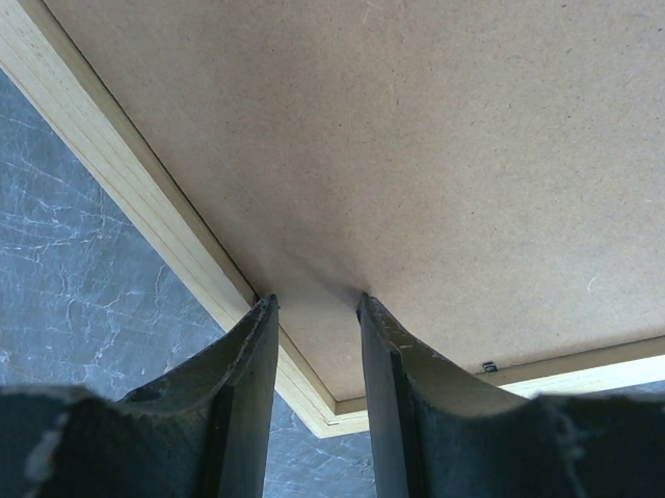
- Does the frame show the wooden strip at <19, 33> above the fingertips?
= yes
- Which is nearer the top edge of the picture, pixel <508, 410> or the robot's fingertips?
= the robot's fingertips
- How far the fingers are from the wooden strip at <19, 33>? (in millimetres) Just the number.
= 106
